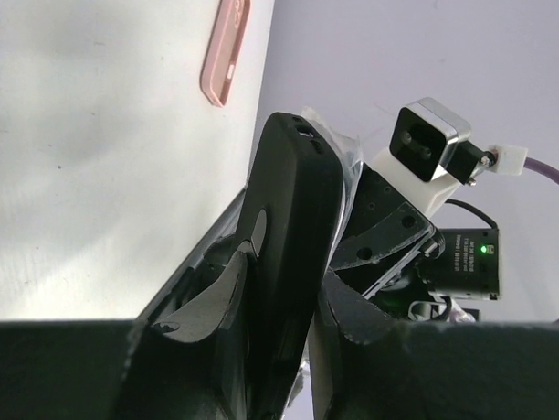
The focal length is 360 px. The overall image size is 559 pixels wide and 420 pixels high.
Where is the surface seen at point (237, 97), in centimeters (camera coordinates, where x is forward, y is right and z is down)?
(55.8, -6.6, -17.4)

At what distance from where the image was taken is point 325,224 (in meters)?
0.097

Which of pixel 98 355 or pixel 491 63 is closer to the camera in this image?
pixel 98 355

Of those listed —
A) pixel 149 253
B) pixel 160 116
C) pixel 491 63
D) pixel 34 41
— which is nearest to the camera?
pixel 34 41

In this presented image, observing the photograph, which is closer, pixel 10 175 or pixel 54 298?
pixel 10 175

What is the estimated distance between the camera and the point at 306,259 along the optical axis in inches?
3.86

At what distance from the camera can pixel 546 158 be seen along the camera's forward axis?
708mm

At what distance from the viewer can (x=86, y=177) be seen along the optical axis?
241mm

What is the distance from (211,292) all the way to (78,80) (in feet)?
0.594

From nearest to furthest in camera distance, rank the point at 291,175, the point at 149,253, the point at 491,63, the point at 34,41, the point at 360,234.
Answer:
the point at 291,175 → the point at 34,41 → the point at 360,234 → the point at 149,253 → the point at 491,63

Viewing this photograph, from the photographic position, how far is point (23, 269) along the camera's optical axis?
20.4cm

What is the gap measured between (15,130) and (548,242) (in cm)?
94.5

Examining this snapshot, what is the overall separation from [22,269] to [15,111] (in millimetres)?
88

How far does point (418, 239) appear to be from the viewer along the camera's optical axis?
0.224 meters

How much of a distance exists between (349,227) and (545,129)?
0.666m

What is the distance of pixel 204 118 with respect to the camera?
1.443 feet

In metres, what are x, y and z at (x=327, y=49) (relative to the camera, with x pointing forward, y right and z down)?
(0.703, 0.095, -0.314)

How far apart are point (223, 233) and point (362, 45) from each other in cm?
45.0

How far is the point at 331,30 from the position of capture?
68.9cm

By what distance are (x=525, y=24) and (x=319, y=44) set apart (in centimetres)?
37.0

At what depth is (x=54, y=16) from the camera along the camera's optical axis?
7.27 inches

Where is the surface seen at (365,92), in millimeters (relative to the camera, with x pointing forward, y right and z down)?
(723, 175, -237)
